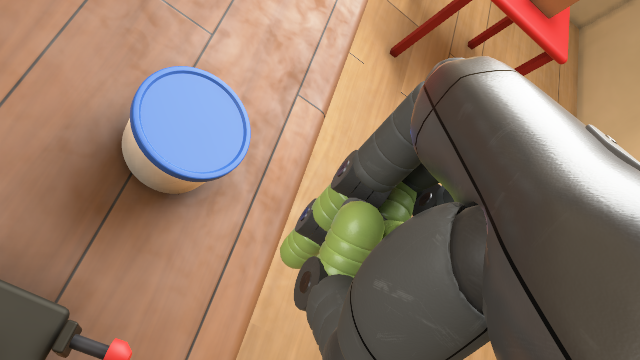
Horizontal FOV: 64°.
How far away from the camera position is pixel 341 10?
2.346 feet

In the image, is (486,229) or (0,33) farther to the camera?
(0,33)

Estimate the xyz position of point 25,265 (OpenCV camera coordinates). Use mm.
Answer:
(-236, 68, 408)

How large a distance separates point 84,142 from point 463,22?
2117 millimetres

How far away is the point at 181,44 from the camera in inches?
21.75

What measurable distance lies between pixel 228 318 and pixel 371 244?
0.368m

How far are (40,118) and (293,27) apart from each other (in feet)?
1.072

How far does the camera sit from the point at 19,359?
0.337 meters

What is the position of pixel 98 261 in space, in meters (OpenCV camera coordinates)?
(-0.191, 0.070, 0.439)

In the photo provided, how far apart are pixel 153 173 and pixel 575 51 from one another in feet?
9.625

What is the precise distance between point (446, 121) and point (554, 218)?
4.3 centimetres

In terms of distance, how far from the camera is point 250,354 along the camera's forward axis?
126.0cm

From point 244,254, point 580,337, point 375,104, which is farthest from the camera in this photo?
point 375,104

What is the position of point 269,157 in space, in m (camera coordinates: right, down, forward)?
(-0.057, -0.025, 0.570)

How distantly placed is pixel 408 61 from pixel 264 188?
154.6 cm

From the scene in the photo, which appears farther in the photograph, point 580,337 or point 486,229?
point 486,229

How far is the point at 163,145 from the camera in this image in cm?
42.8

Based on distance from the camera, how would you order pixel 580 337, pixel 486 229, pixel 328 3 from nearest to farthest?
1. pixel 580 337
2. pixel 486 229
3. pixel 328 3

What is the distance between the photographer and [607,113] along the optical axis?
244.1cm

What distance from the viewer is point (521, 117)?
0.105 meters

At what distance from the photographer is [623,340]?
2.62 inches

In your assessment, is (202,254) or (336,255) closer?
(336,255)

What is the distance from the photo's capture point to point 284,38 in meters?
0.639
